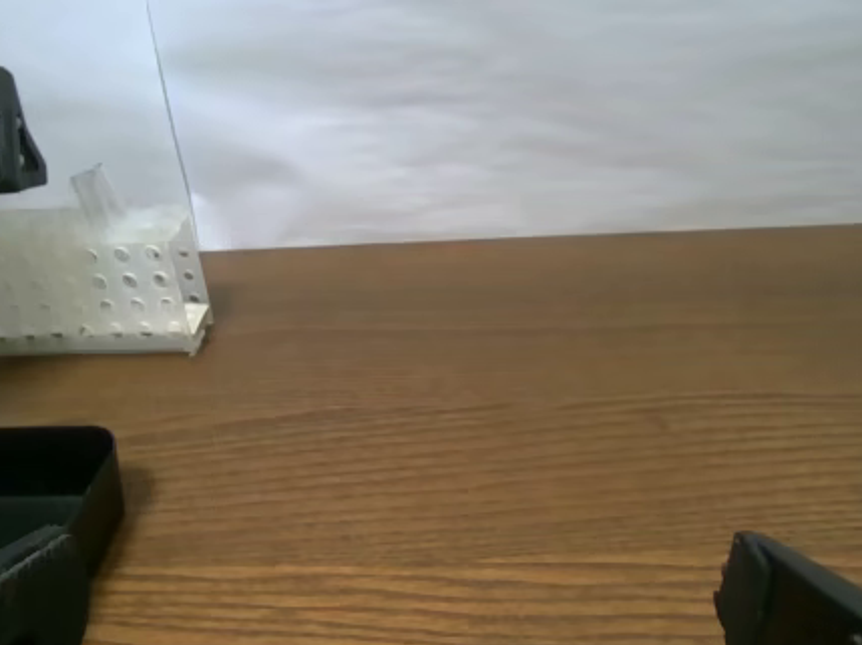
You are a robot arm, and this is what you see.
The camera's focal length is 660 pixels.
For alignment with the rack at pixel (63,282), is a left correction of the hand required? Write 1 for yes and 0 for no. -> 1
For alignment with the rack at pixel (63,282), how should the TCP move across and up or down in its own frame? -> Left: 240 mm, down: 89 mm.
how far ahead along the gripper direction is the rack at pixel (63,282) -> 350 mm.
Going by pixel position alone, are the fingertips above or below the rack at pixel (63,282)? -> Below.
